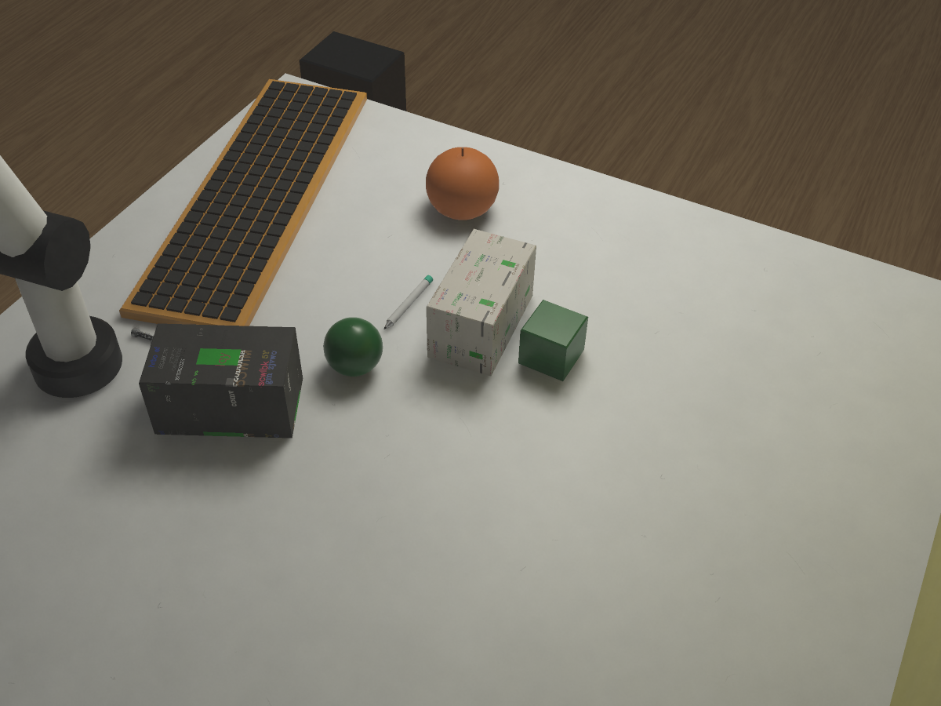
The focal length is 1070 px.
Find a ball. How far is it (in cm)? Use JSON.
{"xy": [353, 347], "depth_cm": 100.0}
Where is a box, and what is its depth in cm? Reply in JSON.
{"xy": [481, 302], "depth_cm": 101.2}
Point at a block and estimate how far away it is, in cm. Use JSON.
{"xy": [552, 340], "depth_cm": 101.0}
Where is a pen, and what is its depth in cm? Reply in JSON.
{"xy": [408, 301], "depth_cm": 110.2}
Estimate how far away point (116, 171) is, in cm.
268.1
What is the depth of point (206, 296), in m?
1.09
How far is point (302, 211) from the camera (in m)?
1.19
